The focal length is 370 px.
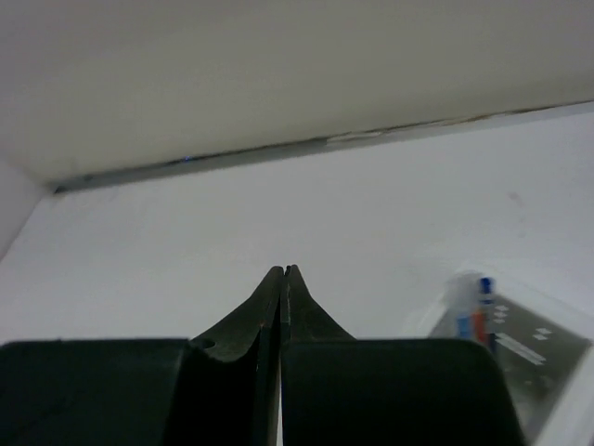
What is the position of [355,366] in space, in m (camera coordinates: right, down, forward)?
(0.005, 0.012, 0.032)

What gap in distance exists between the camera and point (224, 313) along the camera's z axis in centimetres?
44.3

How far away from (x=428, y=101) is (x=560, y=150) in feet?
0.568

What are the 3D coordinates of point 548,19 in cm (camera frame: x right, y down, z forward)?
(28.1, -23.2, 40.7)

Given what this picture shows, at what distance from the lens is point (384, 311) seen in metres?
0.383

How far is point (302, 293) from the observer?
4.34 inches

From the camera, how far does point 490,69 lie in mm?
460

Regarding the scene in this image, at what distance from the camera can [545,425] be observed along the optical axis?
19.1 cm

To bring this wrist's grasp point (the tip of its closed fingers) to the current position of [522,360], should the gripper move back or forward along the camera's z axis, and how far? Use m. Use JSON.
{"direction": "forward", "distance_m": 0.110}

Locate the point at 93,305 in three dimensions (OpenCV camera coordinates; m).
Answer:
(-0.293, 0.113, 0.519)

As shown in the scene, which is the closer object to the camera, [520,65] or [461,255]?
[461,255]

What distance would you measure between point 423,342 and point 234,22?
50.4cm

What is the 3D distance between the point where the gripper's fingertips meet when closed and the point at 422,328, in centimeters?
13.3

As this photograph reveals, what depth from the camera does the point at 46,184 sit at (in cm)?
76.0

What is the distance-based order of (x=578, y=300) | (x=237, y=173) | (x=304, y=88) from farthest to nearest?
(x=237, y=173) → (x=304, y=88) → (x=578, y=300)

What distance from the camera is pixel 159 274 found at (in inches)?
20.19

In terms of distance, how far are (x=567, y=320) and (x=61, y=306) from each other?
0.607 metres

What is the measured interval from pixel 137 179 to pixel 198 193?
15.7 cm

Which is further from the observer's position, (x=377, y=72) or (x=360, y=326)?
(x=377, y=72)

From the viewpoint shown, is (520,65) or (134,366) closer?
(134,366)

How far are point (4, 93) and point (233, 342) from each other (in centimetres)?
71.8

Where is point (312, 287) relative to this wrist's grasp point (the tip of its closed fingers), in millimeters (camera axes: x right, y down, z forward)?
(21, 52, 277)

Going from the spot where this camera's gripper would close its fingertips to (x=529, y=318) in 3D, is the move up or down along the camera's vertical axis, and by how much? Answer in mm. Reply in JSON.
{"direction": "down", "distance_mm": 38}

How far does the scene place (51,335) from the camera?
1.672 feet

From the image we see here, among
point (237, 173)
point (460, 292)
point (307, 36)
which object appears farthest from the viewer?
point (237, 173)

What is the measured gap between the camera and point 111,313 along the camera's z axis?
1.638 feet

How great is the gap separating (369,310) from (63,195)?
0.651 metres
